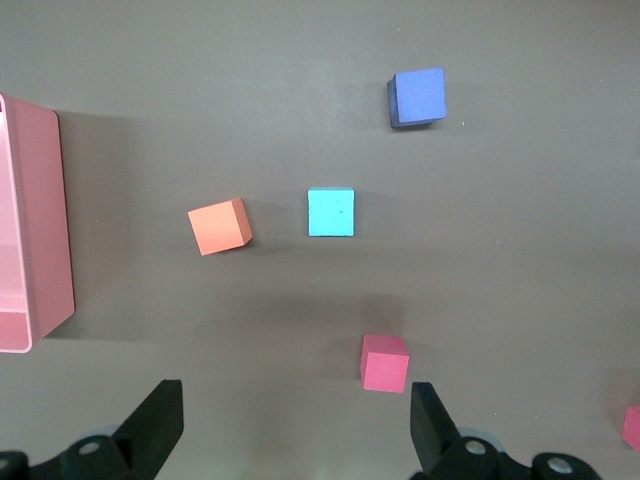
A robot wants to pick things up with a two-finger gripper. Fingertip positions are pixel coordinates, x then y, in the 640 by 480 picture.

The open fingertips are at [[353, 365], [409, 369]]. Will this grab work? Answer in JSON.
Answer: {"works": true}

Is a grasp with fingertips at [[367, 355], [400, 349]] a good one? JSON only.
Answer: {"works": false, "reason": "too_narrow"}

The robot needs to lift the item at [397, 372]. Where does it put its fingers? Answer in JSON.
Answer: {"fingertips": [[354, 372], [407, 343]]}

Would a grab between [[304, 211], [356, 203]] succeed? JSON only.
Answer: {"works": true}

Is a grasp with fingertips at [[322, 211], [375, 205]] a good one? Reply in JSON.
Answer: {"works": false, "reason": "finger_hits_object"}

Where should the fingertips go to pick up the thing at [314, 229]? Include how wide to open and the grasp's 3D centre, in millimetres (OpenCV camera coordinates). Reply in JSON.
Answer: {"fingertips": [[302, 210], [359, 210]], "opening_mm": 76, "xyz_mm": [11, -46, 526]}

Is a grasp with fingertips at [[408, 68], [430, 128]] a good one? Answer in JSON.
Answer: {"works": true}

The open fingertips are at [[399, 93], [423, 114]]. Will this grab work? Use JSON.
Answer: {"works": false, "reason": "too_narrow"}

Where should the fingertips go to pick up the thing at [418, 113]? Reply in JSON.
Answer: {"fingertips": [[410, 69], [412, 129]]}

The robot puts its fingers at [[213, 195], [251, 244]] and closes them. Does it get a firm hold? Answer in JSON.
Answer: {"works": true}

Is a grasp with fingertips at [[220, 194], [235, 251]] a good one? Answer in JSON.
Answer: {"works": true}

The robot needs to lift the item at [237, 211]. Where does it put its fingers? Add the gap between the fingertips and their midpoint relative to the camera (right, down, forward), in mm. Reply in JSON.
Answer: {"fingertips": [[211, 195], [237, 251]], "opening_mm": 84, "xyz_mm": [-134, -27, 529]}

